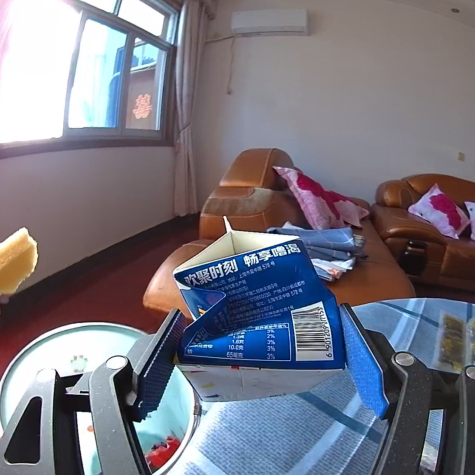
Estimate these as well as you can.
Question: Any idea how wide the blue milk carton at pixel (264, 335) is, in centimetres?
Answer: 7.1 centimetres.

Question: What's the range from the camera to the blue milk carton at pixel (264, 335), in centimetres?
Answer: 10.2 centimetres.

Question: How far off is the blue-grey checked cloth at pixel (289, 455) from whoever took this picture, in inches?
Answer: 5.5 inches.

